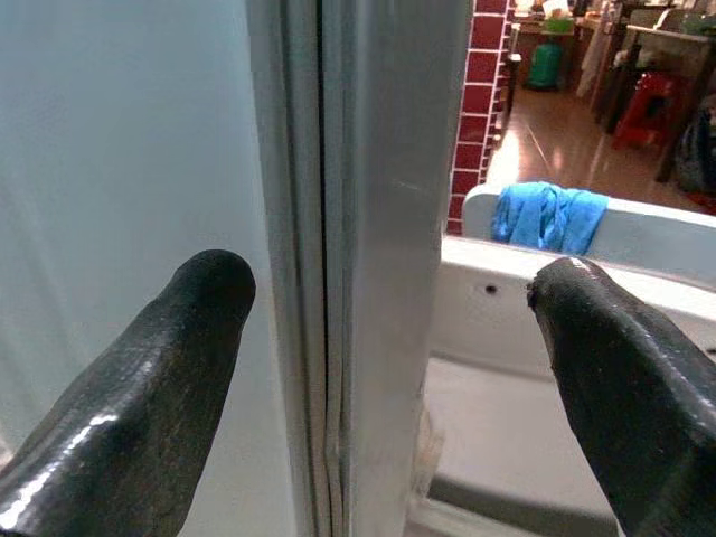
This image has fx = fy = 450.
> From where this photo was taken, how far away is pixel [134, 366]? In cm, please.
6.1
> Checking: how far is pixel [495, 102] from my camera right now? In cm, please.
74.3
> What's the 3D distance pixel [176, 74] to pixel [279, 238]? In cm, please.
4.4
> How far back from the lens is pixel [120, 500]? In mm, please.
54
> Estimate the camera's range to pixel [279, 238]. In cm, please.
11.6
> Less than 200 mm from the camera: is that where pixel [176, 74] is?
yes
